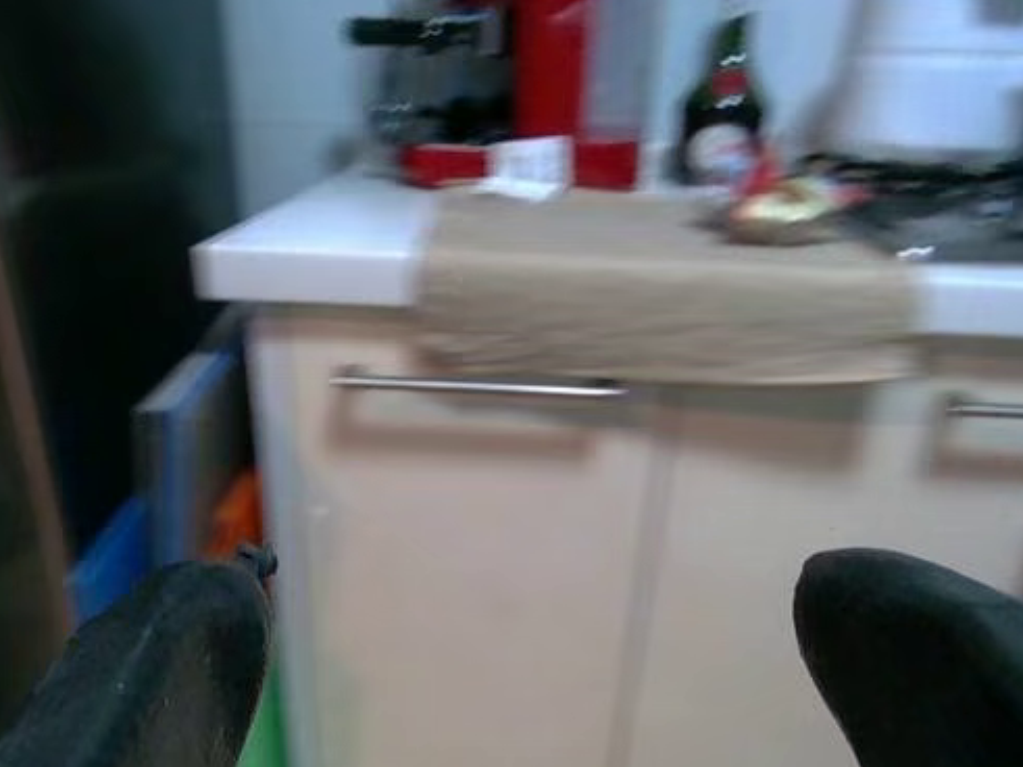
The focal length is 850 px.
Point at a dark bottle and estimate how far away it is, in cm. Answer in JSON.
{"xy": [724, 107], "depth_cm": 91.3}
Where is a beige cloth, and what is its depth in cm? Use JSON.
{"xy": [584, 284], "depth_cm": 55.6}
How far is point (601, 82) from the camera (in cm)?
82.9
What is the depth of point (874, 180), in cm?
83.7
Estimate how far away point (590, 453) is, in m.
0.640
